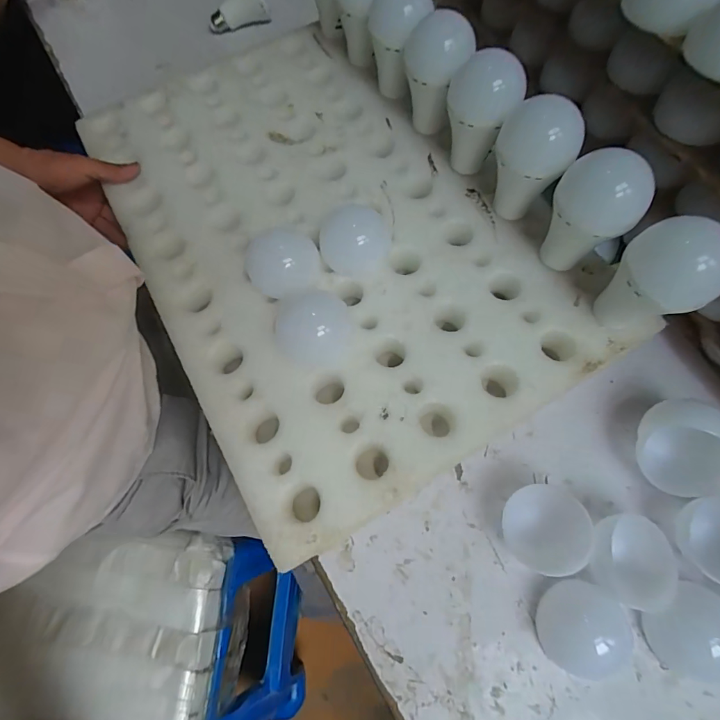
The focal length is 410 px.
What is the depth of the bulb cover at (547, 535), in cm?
35.0
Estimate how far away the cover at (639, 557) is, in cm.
33.8
